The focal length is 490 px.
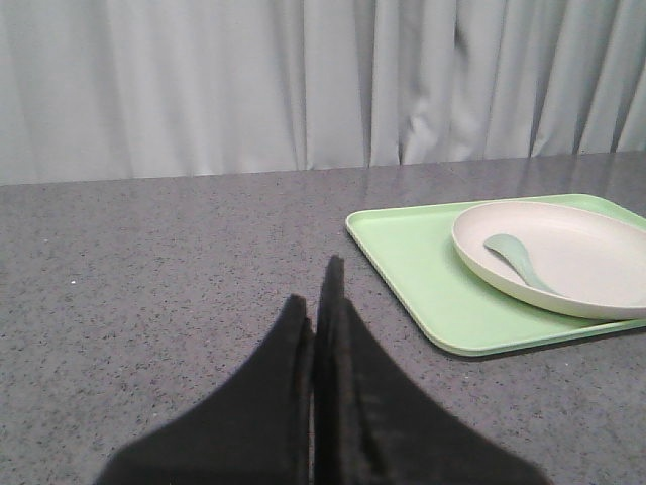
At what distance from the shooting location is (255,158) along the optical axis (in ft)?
2.531

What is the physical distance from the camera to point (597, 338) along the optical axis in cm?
42.1

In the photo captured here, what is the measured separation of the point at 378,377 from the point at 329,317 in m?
0.030

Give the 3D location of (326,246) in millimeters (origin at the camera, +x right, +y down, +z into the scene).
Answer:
(3, 29, 557)

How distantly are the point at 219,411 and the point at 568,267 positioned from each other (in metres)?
0.529

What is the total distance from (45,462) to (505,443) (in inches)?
11.29

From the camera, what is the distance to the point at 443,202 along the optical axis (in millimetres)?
691

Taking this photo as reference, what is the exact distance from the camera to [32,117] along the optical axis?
0.655 meters

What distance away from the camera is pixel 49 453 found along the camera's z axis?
29.9 centimetres

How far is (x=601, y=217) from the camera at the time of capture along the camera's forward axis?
583 millimetres

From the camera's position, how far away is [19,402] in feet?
1.096

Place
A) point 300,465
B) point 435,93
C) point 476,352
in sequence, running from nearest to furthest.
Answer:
point 300,465 < point 476,352 < point 435,93

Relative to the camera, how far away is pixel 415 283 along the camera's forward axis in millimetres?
485

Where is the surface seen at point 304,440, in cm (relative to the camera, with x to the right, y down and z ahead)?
(-0.3, 3.4, 7.7)

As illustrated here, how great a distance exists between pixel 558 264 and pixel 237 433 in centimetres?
53.0

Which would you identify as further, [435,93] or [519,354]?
[435,93]

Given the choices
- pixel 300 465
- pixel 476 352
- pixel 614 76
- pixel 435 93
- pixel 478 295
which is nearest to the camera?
pixel 300 465

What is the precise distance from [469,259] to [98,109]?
20.61 inches

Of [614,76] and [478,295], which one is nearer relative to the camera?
[478,295]

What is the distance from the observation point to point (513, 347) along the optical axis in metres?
0.395

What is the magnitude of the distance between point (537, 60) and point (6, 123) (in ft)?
2.641

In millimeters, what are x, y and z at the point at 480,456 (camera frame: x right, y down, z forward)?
(19, 29, 61)

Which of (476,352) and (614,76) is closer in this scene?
(476,352)
